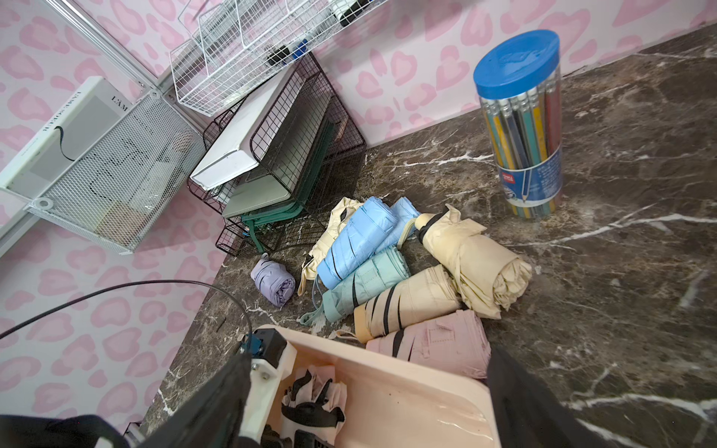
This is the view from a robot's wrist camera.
planar fingertip move to the blue lid near (519,64): right by 0.139 m / up by 0.108 m
the blue lid near (519,64) distance along gripper axis: 0.198 m
